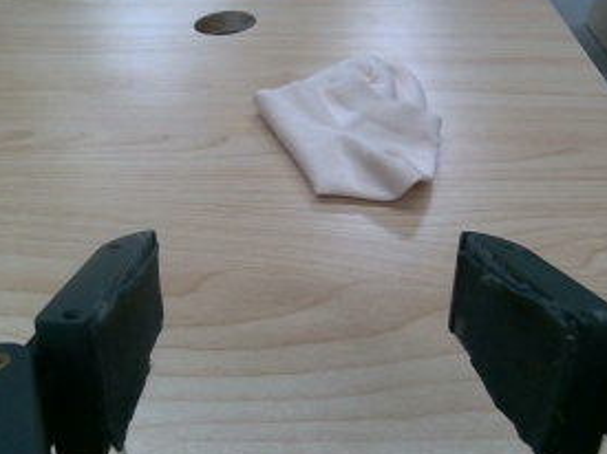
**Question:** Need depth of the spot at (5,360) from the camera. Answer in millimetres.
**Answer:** 63 mm

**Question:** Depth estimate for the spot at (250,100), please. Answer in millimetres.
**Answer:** 288 mm

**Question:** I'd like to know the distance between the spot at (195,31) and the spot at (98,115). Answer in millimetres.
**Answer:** 123 mm

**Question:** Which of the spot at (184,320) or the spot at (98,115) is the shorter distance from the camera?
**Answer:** the spot at (184,320)

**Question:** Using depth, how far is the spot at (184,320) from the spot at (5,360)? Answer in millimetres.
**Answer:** 114 mm

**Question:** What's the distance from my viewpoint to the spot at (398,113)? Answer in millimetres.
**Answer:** 249 mm

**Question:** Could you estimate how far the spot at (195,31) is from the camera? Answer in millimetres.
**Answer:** 363 mm

